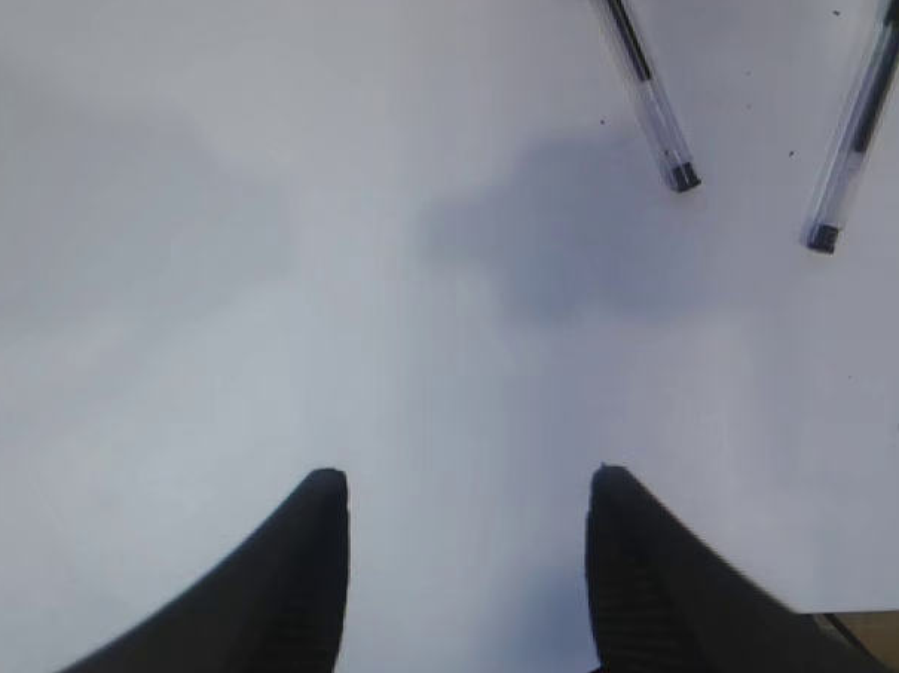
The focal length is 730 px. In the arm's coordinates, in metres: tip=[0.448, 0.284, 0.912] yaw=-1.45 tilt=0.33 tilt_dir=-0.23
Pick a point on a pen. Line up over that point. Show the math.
Pen: at (864, 122)
Going straight down, the gripper lands at: (420, 394)
Gap right in the image ~ 0.158 m
Gap up in the image ~ 0.097 m
Image right, in the arm's axes = (cos(yaw), sin(yaw)) = (cos(-1.45), sin(-1.45)) = (0.121, -0.993)
Image up, in the arm's axes = (-sin(yaw), cos(yaw)) = (0.993, 0.121)
Move = gap right * image right + gap up * image up = 0.158 * (0.121, -0.993) + 0.097 * (0.993, 0.121) = (0.115, -0.145) m
Goal = tip + move = (0.448, 0.284) + (0.115, -0.145) = (0.563, 0.139) m
Distance to move = sqrt(0.115**2 + (-0.145)**2) = 0.185 m
Already lined up (within 0.02 m)? 0.185 >= 0.02, so no
